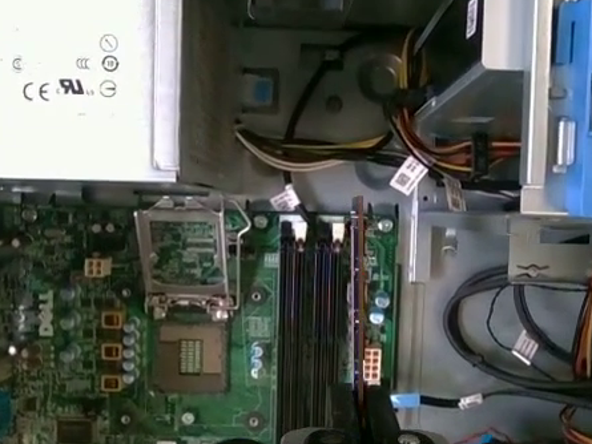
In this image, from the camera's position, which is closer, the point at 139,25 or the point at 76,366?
the point at 139,25

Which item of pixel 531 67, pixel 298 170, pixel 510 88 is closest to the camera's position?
pixel 531 67

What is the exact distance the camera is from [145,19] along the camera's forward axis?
162 millimetres

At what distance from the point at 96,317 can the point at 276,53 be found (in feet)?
0.611

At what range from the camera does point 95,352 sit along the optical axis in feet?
1.015

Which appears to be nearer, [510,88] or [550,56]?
[550,56]

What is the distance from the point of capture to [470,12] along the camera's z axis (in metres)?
0.173

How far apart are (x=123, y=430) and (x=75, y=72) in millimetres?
227

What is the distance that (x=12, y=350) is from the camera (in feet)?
1.017

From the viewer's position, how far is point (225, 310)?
305 millimetres

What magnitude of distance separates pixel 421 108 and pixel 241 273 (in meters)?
0.136

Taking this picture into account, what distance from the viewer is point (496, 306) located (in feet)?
1.049

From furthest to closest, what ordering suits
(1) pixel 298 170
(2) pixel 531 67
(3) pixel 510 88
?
(1) pixel 298 170
(3) pixel 510 88
(2) pixel 531 67

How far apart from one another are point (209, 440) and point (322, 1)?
0.832 feet

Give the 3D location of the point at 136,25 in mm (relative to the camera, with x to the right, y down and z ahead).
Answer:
(-48, -59, 162)

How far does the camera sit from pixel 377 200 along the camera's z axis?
0.314 metres

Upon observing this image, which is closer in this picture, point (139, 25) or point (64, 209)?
point (139, 25)

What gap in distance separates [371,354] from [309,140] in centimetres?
12.8

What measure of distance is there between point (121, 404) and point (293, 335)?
110mm

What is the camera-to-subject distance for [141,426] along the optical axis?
0.311m

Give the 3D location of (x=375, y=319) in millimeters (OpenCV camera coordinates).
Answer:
(46, 56, 299)

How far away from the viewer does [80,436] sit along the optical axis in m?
0.310

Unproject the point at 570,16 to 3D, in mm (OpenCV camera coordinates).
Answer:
(83, -62, 156)
